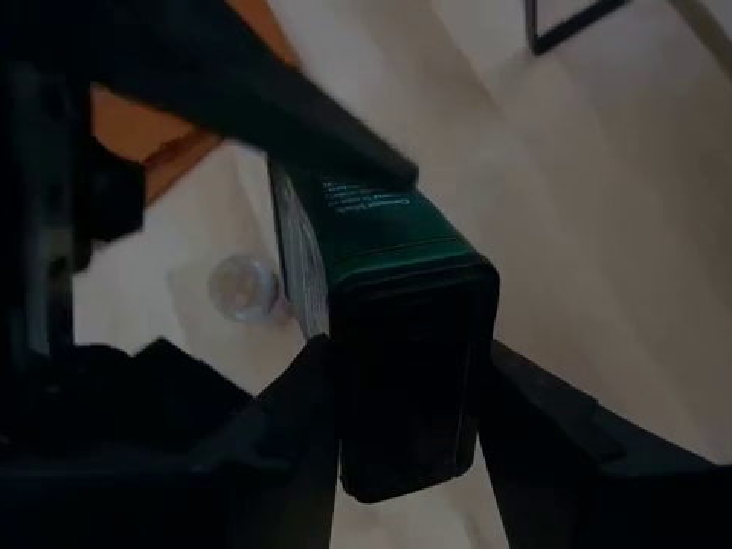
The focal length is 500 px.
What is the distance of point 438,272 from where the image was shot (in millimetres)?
84

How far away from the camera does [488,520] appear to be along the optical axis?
0.867 ft

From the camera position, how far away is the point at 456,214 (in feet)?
0.974

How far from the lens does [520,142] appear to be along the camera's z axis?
291 mm

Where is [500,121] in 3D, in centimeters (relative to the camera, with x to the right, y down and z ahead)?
(8.1, -9.2, 29.7)

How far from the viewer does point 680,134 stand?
262 mm

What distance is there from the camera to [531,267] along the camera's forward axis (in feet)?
0.912

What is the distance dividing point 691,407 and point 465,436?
7.89 inches

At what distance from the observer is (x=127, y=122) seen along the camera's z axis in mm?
383

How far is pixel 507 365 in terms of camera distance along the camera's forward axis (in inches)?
3.53

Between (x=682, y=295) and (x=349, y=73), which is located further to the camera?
(x=349, y=73)

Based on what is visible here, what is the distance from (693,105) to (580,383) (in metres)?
0.160

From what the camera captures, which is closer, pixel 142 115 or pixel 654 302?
pixel 654 302

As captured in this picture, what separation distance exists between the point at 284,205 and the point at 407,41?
0.241m

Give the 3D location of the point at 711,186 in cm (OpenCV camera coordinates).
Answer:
(17.8, -4.5, 25.4)

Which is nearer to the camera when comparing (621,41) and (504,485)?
(504,485)

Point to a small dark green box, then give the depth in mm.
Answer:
(403, 305), 83 mm

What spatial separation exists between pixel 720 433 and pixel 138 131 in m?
0.417
